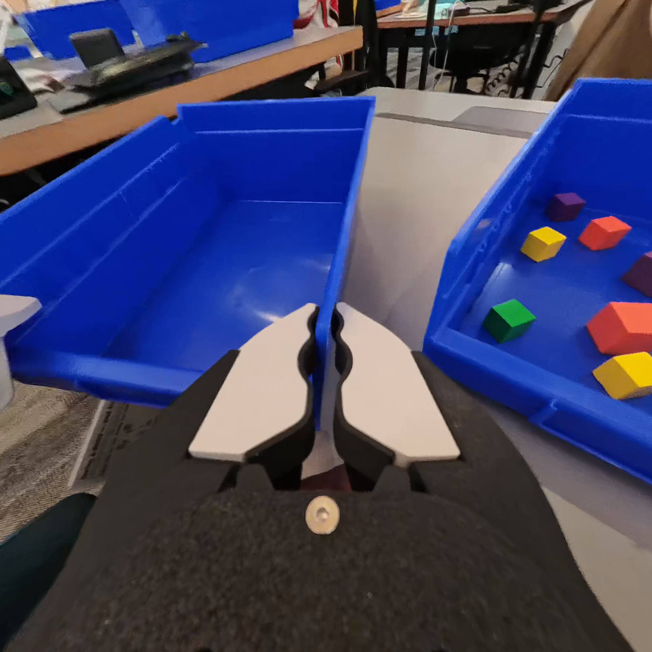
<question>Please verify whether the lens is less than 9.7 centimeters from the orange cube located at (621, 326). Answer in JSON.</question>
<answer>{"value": false}</answer>
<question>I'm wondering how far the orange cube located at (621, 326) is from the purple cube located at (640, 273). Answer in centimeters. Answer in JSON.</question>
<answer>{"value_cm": 8}</answer>
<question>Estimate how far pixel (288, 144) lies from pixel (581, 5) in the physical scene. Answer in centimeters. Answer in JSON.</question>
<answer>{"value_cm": 269}</answer>
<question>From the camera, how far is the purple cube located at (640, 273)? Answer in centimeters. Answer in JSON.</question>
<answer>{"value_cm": 21}</answer>
